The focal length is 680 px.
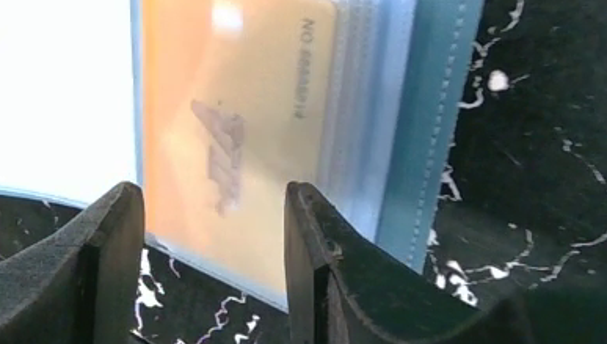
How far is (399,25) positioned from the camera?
143 mm

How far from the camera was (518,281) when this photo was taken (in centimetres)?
17.7

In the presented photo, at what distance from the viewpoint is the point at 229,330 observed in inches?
9.23

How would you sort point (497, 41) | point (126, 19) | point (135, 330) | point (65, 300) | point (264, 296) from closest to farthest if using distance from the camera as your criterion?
point (65, 300) → point (497, 41) → point (126, 19) → point (264, 296) → point (135, 330)

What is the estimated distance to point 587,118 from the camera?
0.150m

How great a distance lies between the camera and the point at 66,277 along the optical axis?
0.089 m

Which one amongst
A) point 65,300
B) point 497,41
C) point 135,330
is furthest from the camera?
point 135,330

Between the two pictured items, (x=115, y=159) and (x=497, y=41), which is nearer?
(x=497, y=41)

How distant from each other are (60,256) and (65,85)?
11.0 centimetres

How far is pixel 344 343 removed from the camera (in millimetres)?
72

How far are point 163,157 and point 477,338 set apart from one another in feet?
0.488

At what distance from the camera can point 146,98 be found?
177mm

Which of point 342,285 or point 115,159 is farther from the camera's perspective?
point 115,159

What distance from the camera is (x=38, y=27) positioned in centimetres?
18.4

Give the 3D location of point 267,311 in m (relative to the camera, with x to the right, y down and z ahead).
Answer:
(-0.012, 0.044, 0.221)

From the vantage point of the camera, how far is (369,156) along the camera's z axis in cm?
15.9

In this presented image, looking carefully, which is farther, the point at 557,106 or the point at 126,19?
the point at 126,19

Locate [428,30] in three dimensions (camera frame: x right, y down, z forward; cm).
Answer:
(2.7, -3.1, 14.7)

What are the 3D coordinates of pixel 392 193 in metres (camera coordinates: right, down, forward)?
(0.021, 0.005, 0.167)

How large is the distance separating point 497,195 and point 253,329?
99 millimetres

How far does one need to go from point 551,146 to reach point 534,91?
14 mm

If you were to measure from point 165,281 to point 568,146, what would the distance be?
0.141m
